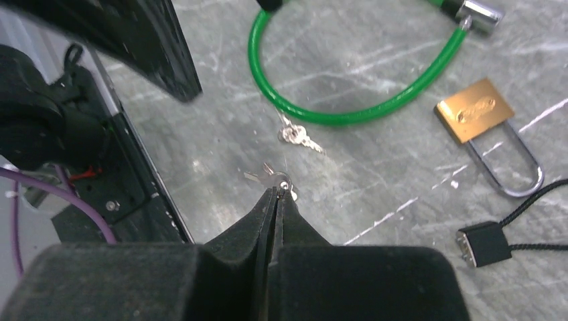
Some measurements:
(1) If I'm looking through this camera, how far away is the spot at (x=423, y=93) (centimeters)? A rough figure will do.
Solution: 30 centimeters
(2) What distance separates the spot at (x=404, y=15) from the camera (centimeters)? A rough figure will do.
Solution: 32 centimeters
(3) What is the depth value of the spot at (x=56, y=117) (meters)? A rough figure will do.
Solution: 0.25 meters
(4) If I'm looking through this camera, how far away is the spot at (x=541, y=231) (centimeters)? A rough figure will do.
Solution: 26 centimeters
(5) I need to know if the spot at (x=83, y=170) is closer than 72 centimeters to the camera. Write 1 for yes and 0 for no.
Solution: 1
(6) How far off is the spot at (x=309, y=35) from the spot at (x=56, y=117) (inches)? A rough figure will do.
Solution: 10 inches
